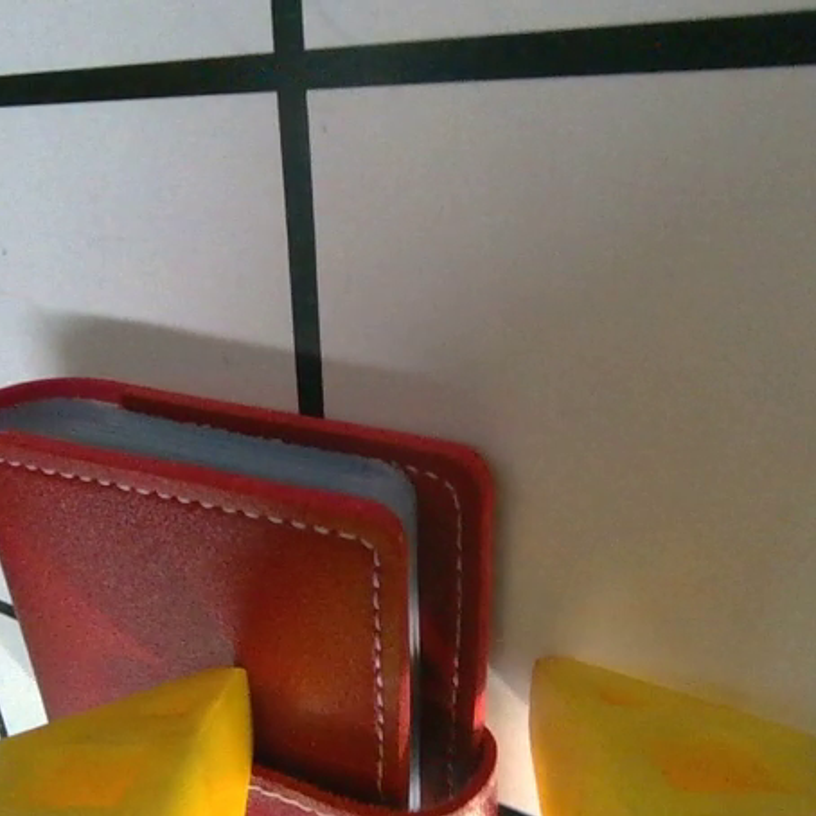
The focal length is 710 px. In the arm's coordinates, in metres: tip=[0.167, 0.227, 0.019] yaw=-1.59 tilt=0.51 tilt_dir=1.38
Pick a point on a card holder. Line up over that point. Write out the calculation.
Card holder: at (248, 576)
Going straight down, the gripper lands at: (389, 700)
Offset right in the image ≈ -0.013 m
Offset up in the image ≈ 0.021 m
Image right, in the arm's axes = (cos(yaw), sin(yaw)) = (cos(-1.59), sin(-1.59)) = (-0.019, -1.000)
Image up, in the arm's axes = (-sin(yaw), cos(yaw)) = (1.000, -0.019)
Move = offset right × image right + offset up × image up = -0.013 × (-0.019, -1.000) + 0.021 × (1.000, -0.019) = (0.021, 0.013) m
New position = tip + move = (0.167, 0.227) + (0.021, 0.013) = (0.188, 0.240) m
Distance to move = √(0.021² + 0.013²) = 0.025 m
Lined up before moving (within 0.02 m)? 0.025 ≥ 0.02, so no
